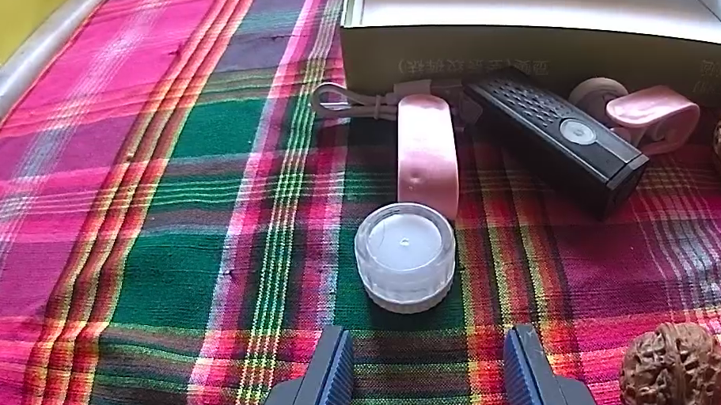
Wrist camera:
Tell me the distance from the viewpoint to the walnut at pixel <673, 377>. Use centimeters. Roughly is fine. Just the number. 10
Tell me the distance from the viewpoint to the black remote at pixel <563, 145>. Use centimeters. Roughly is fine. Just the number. 15
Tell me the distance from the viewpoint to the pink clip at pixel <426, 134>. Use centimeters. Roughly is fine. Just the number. 15
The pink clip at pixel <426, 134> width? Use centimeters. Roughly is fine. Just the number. 2
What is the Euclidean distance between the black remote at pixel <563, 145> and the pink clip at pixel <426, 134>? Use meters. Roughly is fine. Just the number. 0.04
